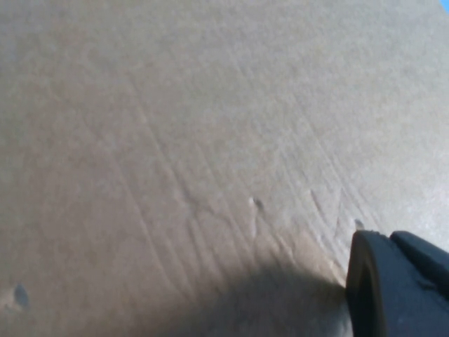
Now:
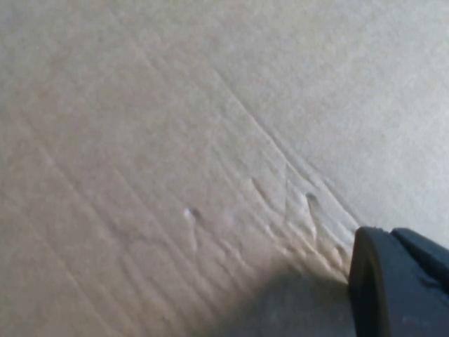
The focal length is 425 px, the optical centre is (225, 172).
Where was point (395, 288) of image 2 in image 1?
on the gripper
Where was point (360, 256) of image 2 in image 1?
on the gripper
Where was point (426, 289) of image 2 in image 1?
on the gripper
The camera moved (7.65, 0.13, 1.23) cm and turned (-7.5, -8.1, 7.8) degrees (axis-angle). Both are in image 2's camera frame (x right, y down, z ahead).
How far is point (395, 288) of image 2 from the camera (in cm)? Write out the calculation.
Same point in image 1: it moves with the camera, so can't triangulate
Depth ≈ 8.6 cm
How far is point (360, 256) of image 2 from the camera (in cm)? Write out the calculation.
Same point in image 1: it moves with the camera, so can't triangulate
Depth ≈ 10.8 cm
